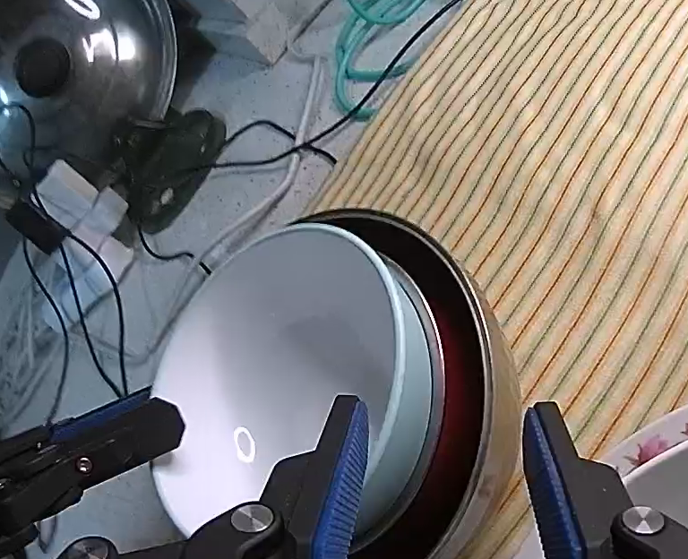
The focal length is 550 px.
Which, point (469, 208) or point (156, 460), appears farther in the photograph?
point (469, 208)

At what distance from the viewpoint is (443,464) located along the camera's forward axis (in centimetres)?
13.7

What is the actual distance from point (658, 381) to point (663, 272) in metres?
0.043

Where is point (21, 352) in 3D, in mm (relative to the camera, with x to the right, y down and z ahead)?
(-406, 88, 600)

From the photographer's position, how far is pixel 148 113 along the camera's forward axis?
1.896ft

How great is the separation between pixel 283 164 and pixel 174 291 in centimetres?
13.8

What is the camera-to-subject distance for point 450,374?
14.5 cm

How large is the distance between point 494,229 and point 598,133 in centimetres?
6.8

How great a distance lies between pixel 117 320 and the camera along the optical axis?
48.8 centimetres

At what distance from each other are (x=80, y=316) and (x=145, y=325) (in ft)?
0.348

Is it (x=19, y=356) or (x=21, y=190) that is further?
(x=19, y=356)

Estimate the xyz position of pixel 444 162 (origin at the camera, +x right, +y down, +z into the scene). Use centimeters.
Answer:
(5.2, -6.1, 28.1)

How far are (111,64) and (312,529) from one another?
0.599 meters

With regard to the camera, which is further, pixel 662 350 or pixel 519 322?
pixel 519 322

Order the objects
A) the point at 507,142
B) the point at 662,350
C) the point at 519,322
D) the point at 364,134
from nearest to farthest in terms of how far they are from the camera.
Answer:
the point at 662,350 < the point at 519,322 < the point at 507,142 < the point at 364,134

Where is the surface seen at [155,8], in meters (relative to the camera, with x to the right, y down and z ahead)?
(-0.222, -0.297, 0.544)

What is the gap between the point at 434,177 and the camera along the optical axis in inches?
11.10

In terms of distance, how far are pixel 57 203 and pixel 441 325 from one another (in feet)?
1.480

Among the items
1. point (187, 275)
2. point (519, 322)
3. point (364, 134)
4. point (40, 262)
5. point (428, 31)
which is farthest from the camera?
point (40, 262)

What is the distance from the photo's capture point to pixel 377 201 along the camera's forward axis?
30.1cm

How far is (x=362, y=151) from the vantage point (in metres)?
0.321

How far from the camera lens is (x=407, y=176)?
0.297m

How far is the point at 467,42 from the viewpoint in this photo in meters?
0.306
